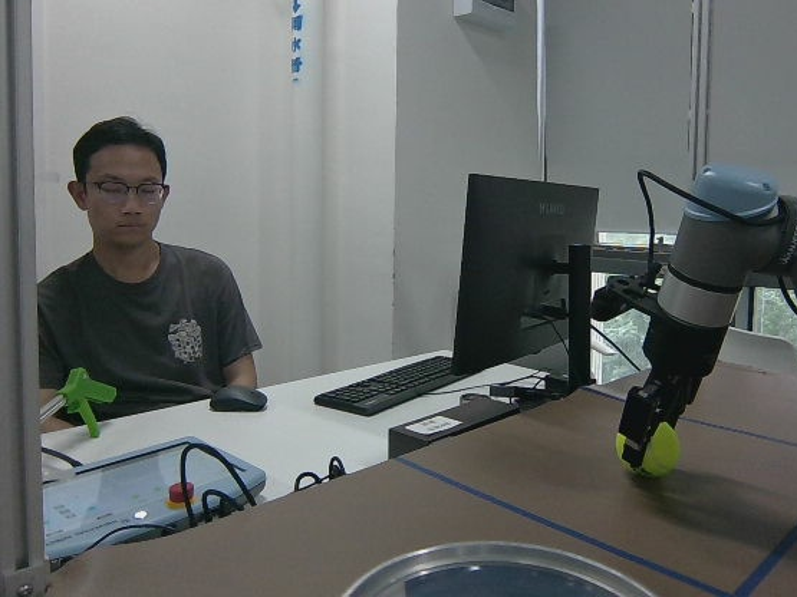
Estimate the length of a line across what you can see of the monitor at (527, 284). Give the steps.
Real size ~ 31.4 cm
Endpoints: (521, 356), (537, 180)
Size in the image = sqrt((537 - 521)**2 + (356 - 180)**2) = 177 px
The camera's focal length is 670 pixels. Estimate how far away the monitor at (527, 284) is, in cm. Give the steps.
Distance = focal length * real size / size in the image = 670 * 31.4 / 177 = 118.9 cm
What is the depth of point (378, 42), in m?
2.410
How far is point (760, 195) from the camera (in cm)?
60.7
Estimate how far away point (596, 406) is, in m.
0.995
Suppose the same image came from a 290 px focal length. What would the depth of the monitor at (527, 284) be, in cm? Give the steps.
Distance = focal length * real size / size in the image = 290 * 31.4 / 177 = 51.4 cm
